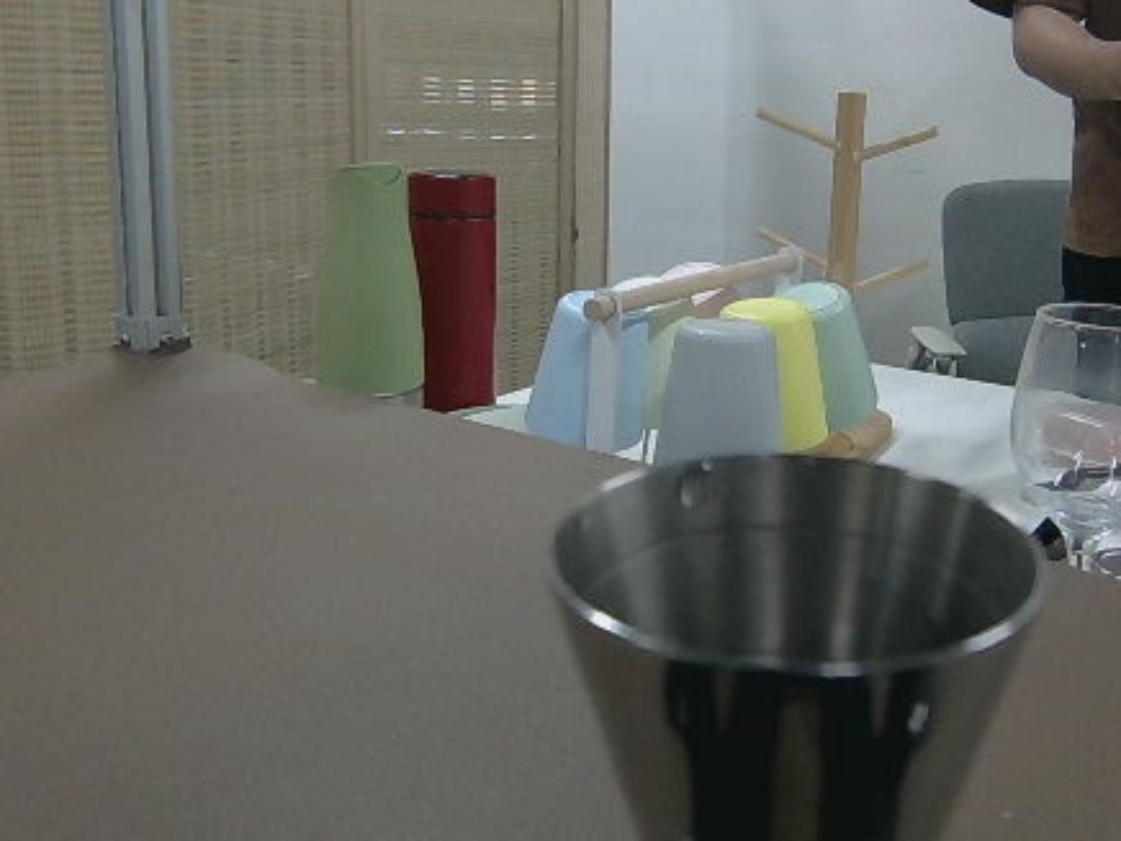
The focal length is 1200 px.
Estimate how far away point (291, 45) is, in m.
1.486
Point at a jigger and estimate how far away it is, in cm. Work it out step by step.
Pixel: (772, 754)
Opposite edges: (587, 689), (1001, 689)
Size in the image = 1001 - 587 = 414 px
Actual size ~ 7.0 cm
Distance = focal length * actual size / size in the image = 1200 * 7.0 / 414 = 20.3 cm
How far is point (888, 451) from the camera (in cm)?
99.4
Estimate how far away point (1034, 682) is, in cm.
40.1
